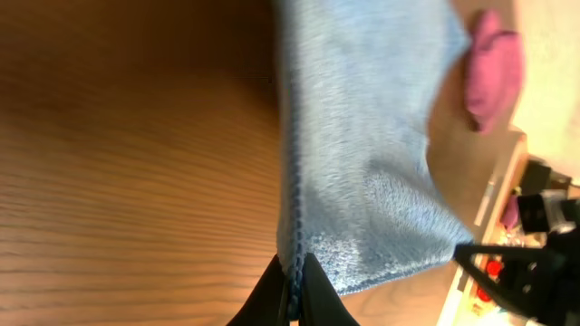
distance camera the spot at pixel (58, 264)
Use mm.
126 mm
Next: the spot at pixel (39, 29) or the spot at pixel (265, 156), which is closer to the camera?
the spot at pixel (39, 29)
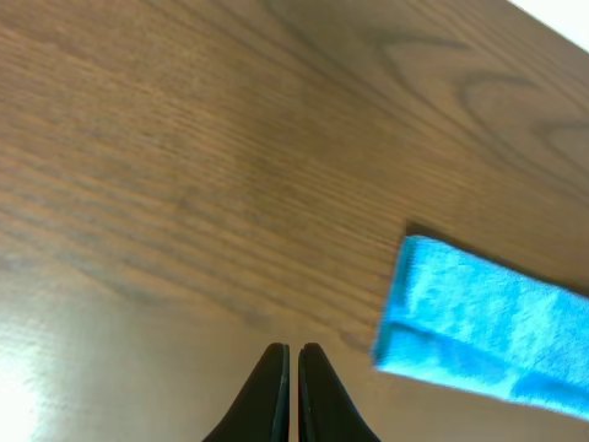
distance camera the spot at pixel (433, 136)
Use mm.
347 mm
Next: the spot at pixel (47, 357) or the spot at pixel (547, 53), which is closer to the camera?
the spot at pixel (47, 357)
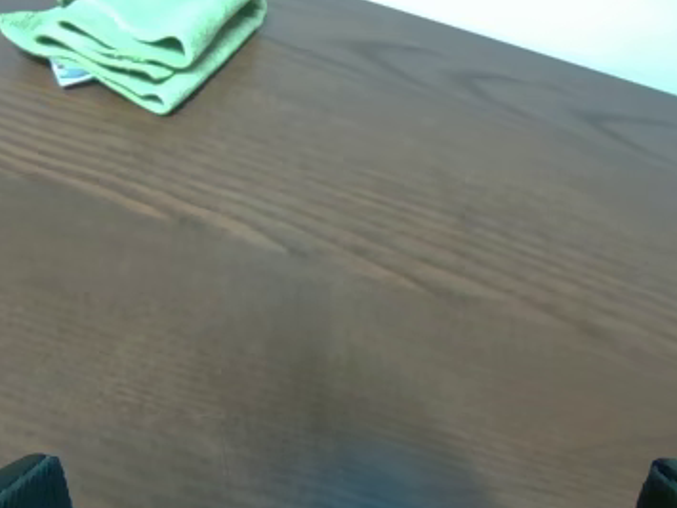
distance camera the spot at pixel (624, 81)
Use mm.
578 mm
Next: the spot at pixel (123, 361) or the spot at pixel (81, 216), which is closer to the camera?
the spot at pixel (123, 361)
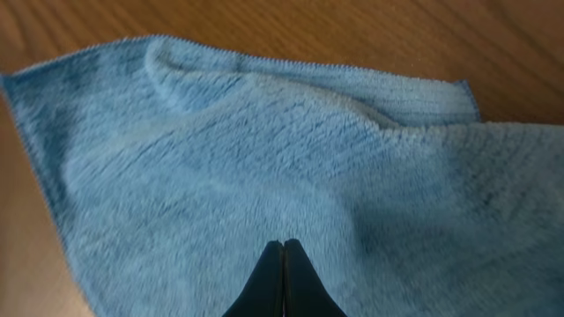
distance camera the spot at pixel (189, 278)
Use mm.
163 mm
